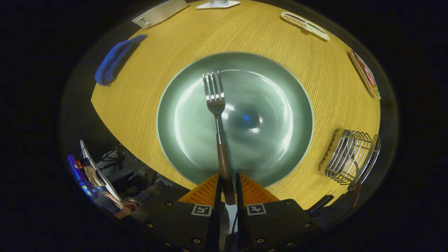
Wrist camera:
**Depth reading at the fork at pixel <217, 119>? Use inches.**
5.9 inches

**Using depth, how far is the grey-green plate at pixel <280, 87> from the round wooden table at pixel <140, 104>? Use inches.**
9.6 inches

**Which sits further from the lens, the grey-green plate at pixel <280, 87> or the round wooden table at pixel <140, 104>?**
The round wooden table

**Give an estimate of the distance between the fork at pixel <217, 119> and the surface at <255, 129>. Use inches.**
2.1 inches

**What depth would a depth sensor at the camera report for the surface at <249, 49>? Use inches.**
5.6 inches

